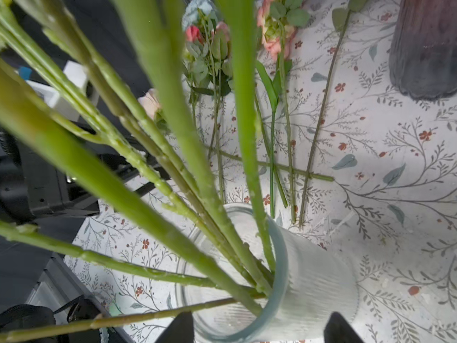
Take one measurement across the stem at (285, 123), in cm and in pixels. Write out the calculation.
Real size ≈ 31.2 cm
Endpoints: (280, 36), (292, 223)
Apparent size = sqrt((292 - 280)^2 + (223 - 36)^2) = 187 px
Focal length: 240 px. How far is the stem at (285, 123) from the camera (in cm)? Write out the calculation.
Distance from the camera = focal length * real size / apparent size = 240 * 31.2 / 187 = 40.0 cm
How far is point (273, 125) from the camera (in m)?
0.376
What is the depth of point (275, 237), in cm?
11.7
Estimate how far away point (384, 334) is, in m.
0.239
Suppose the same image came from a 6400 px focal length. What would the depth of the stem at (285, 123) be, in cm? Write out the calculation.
Distance from the camera = focal length * real size / apparent size = 6400 * 31.2 / 187 = 1067.8 cm
